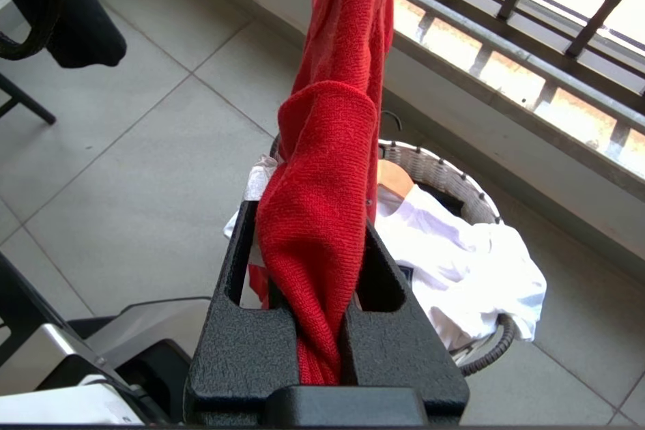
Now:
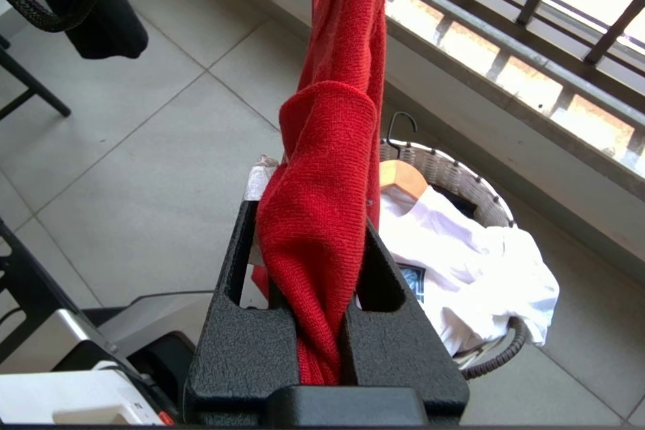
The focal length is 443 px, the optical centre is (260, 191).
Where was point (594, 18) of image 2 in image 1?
[574, 10]
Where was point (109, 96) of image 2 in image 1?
[94, 102]
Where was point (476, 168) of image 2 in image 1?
[462, 164]
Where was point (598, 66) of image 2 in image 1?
[579, 59]
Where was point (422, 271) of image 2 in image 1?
[410, 270]
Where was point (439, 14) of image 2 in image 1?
[421, 11]
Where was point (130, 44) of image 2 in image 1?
[108, 52]
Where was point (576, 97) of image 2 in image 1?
[559, 91]
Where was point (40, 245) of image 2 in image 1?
[29, 255]
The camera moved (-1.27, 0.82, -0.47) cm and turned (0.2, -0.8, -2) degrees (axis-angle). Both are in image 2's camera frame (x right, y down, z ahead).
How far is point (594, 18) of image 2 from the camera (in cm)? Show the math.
In image 1: (574, 10)
Lens distortion: small
Corrected for the turn = (574, 10) rotated by (-0.2, 0.8, 2) degrees = (589, 21)
Parallax in x = 589 - 594 = -5 px, too small to triangulate
Estimated depth ~ 71.2 cm
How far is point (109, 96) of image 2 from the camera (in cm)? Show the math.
In image 1: (94, 102)
Lens distortion: small
Corrected for the turn = (94, 102) rotated by (-0.2, 0.8, 2) degrees = (104, 98)
Parallax in x = 104 - 109 = -5 px, too small to triangulate
Estimated depth ~ 123.4 cm
